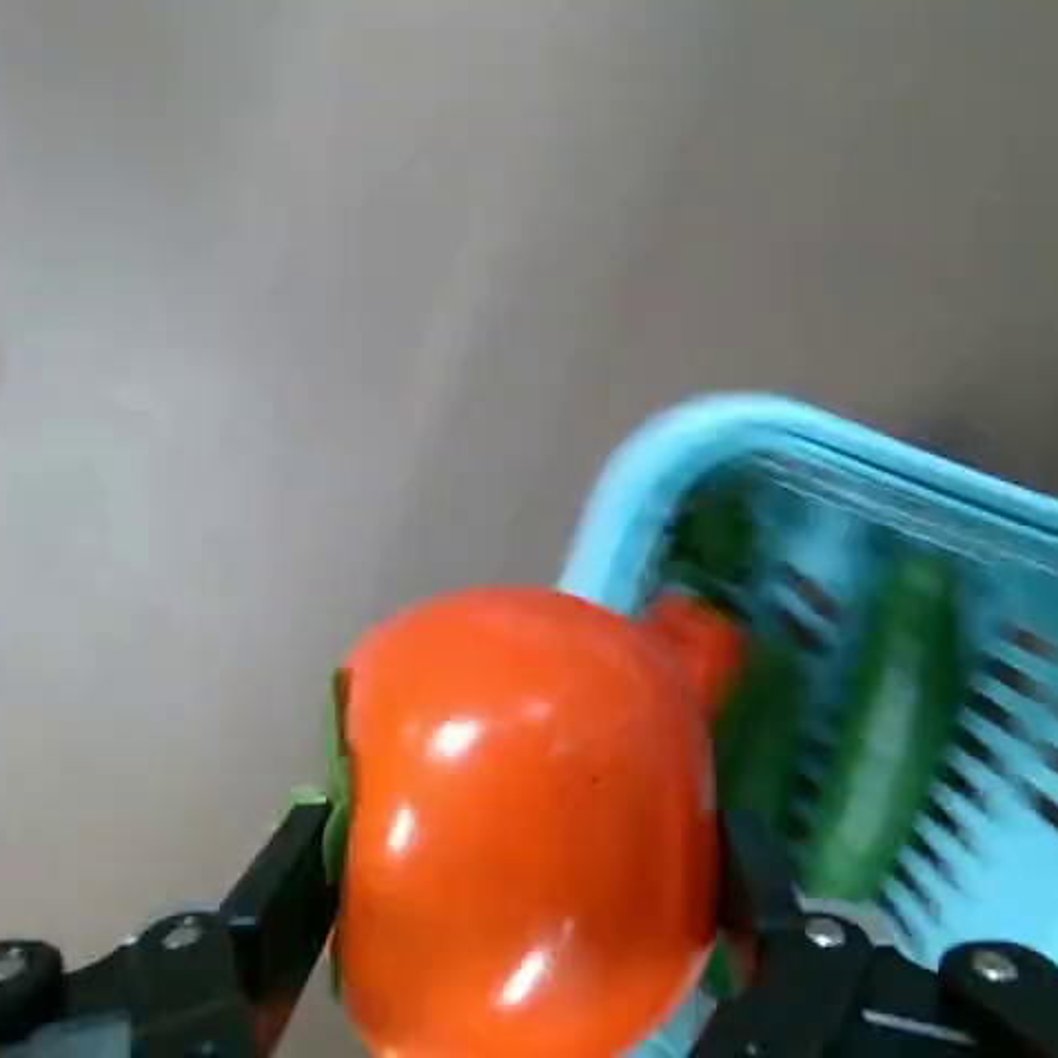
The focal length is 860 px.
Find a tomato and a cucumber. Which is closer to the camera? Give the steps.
Tomato: at (526, 912), depth ≈ 11.6 cm
Cucumber: at (908, 686), depth ≈ 36.4 cm
Compare the depths: 11.6 < 36.4
Answer: tomato
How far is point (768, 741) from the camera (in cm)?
36.6
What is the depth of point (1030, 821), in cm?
31.1
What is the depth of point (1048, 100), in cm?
37.3
